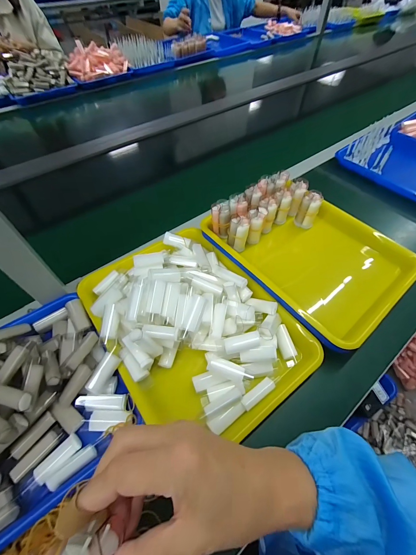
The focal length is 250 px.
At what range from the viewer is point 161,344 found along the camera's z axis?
1.140 feet

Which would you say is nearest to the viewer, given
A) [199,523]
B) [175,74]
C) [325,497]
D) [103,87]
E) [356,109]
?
[199,523]

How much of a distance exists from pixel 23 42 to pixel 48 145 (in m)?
0.419

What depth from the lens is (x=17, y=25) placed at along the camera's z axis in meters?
1.006

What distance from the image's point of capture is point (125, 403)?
0.321 m

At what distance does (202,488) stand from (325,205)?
1.678 ft

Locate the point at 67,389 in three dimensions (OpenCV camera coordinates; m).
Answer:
(-0.178, 0.142, 0.313)

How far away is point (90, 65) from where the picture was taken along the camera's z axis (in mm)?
955

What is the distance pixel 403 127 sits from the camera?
718 mm

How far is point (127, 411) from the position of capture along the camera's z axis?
1.043 feet

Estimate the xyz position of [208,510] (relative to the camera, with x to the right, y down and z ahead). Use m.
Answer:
(0.000, 0.146, 0.154)

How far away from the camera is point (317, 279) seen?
576 mm

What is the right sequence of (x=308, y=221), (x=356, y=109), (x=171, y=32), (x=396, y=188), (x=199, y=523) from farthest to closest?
(x=356, y=109), (x=171, y=32), (x=396, y=188), (x=308, y=221), (x=199, y=523)

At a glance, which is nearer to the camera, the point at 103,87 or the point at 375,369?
the point at 375,369

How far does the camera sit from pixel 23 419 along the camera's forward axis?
0.289 metres

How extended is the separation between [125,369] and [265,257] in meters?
0.389

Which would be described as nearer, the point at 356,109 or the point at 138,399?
the point at 138,399

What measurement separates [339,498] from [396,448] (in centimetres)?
82.8

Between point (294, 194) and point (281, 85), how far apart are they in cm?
223.3

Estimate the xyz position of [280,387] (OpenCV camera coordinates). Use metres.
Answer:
(0.097, 0.147, 0.330)

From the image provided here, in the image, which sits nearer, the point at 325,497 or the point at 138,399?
the point at 325,497

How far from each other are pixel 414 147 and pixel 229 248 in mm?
650

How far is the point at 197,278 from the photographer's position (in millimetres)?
382
